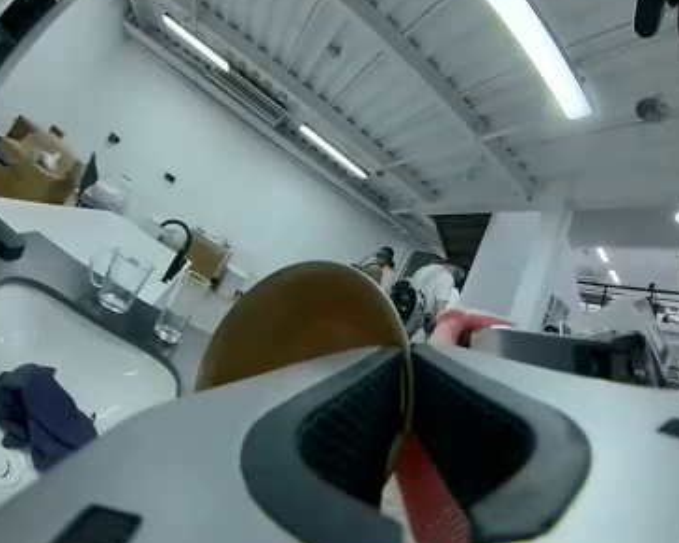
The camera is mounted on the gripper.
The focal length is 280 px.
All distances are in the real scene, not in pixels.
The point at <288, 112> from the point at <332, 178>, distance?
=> 134 cm.
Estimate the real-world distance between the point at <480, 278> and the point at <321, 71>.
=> 305 cm.
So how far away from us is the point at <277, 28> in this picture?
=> 237 cm.
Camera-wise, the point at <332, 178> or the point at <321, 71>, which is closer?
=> The point at <321, 71>.
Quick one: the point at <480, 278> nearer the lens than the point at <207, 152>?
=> Yes.
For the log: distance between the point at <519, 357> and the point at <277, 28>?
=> 354 cm.
